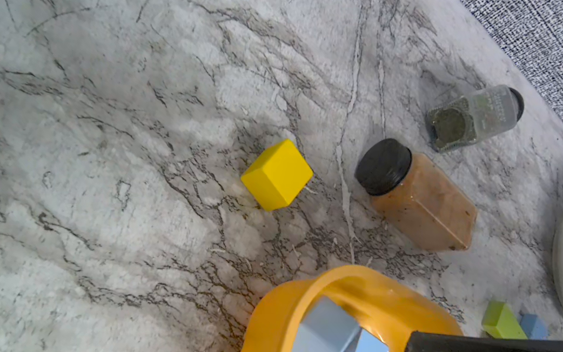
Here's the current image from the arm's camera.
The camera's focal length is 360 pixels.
Operator: Let me know the depth of pixel column 514, row 58. No need to be exact.
Robot: 52 cm.
Operator: distance camera pixel column 24, row 212
No need to be exact.
Robot: 17 cm.
Operator: What's the distance to pixel column 49, row 332 from the camera position? No need to be exact.
Robot: 17 cm.
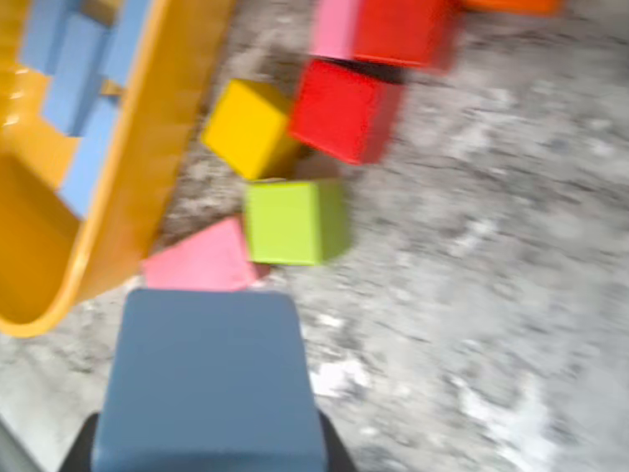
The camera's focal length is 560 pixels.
Operator: Let me know the depth of pixel column 155, row 295. No need to be exact.
Robot: 10 cm.
Operator: distance camera pixel column 439, row 38
No need to be exact.
Robot: 20 cm.
Operator: What's the distance to pixel column 125, row 409 from the camera position? No need to be exact.
Robot: 8 cm.
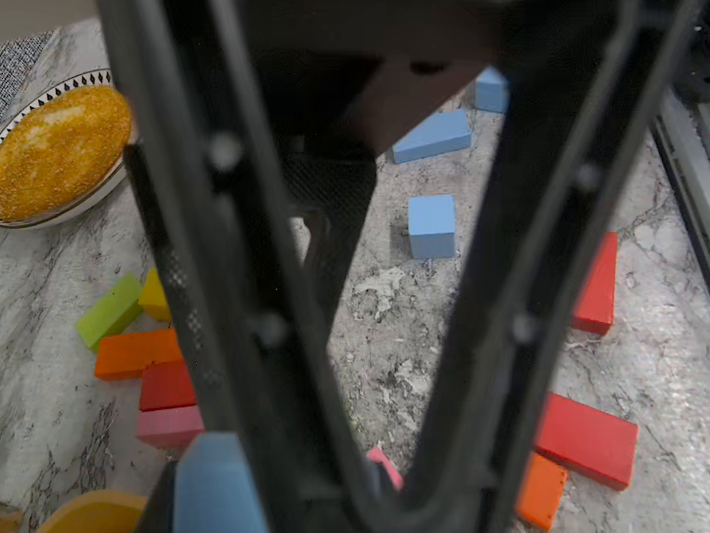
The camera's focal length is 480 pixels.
Operator: Let me know the depth of pixel column 57, row 146. No need to be exact.
Robot: 39 cm.
Operator: distance camera pixel column 95, row 222
No need to be exact.
Robot: 42 cm.
Operator: What's the distance to pixel column 395, row 404 from the camera position? No need to be exact.
Robot: 31 cm.
